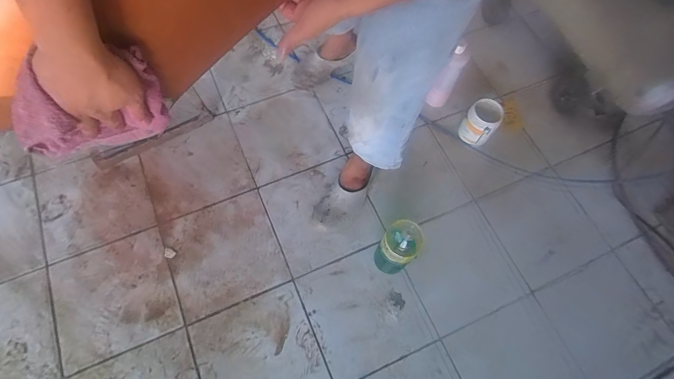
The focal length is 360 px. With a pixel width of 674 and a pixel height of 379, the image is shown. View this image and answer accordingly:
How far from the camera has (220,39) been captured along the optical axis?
497 millimetres

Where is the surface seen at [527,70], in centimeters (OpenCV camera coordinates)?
(72.0, -44.8, 137.0)

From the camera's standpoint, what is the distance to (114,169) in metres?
1.129

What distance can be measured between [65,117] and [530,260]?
1202mm

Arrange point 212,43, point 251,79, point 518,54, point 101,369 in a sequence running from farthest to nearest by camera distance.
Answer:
point 518,54, point 251,79, point 101,369, point 212,43

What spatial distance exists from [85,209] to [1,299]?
1.017ft

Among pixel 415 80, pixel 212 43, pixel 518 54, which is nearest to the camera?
pixel 212 43

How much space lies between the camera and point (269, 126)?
1.215m

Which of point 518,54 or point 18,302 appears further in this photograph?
point 518,54

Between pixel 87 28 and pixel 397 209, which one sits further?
pixel 397 209

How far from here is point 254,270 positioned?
1.040 m

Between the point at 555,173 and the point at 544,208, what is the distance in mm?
122

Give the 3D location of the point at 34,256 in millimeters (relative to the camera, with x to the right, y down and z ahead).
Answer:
(-859, 190, 1031)

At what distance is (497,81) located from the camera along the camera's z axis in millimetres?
1405

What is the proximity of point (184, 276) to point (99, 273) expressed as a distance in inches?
9.55

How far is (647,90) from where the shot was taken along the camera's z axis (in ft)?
3.401

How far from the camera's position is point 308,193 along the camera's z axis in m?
1.122

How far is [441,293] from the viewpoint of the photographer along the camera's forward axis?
1.020 meters

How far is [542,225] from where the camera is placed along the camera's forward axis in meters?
1.181

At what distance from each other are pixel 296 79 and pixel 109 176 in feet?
2.244

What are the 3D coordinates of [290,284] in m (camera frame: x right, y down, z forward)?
(-0.133, 0.270, 1.031)

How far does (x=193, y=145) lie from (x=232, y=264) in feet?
1.366
